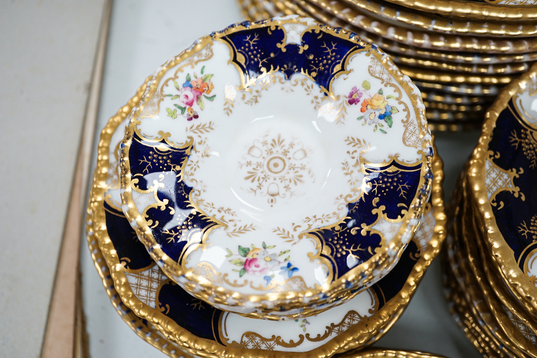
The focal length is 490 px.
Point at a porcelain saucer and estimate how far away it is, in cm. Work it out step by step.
Pixel: (276, 168)
Endpoints: (130, 221), (422, 114)
Apparent size = √((422 − 130)² + (221 − 114)²) = 311 px
True size ≈ 14.3 cm
Distance from the camera = focal length × true size ÷ apparent size = 490 × 14.3 ÷ 311 = 22.5 cm
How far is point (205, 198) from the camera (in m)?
0.224
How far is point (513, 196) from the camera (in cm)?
21.7
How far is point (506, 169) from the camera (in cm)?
22.0
